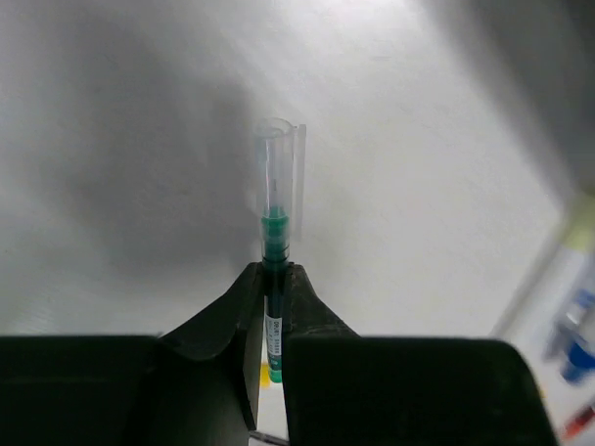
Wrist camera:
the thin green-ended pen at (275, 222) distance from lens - 13.9 cm
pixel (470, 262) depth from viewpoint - 21.1 cm
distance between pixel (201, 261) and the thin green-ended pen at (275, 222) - 5.8 cm
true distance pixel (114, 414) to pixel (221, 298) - 7.5 cm
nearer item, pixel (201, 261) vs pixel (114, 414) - pixel (114, 414)
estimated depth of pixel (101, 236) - 16.1 cm
